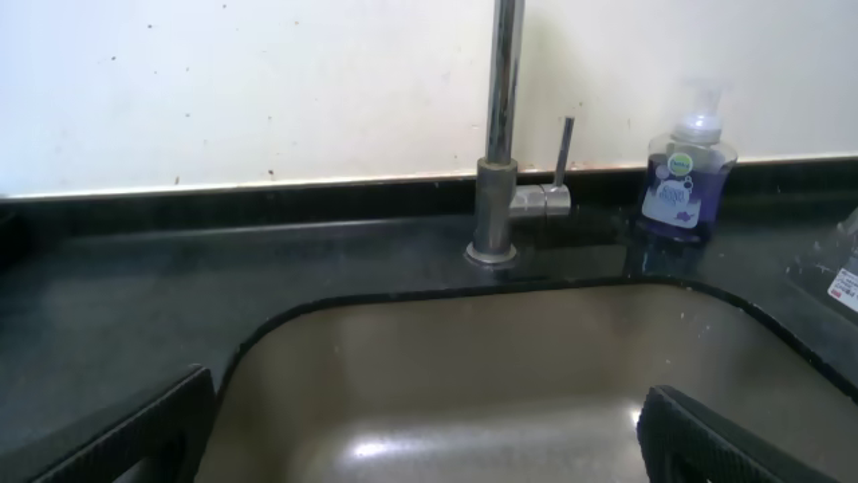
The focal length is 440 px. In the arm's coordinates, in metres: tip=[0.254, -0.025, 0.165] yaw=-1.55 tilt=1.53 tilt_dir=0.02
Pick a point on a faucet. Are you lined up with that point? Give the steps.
Faucet: pixel (507, 201)
Where the gripper would land if it went straight down: below the picture
Error right in the picture: about 0.063 m
Error up in the picture: about 0.311 m
Picture right, in the arm's axes = (cos(yaw), sin(yaw)) = (cos(-1.55), sin(-1.55)) = (0.021, -1.000)
Picture up, in the arm's axes = (-sin(yaw), cos(yaw)) = (1.000, 0.021)
Move = error right * picture right + error up * picture up = 0.063 * (0.021, -1.000) + 0.311 * (1.000, 0.021) = (0.312, -0.056) m
New position = tip + move = (0.254, -0.025) + (0.312, -0.056) = (0.566, -0.081) m
Distance to move = sqrt(0.312^2 + (-0.056)^2) = 0.317 m
Lined up (within 0.02 m)? 0.317 >= 0.02, so no
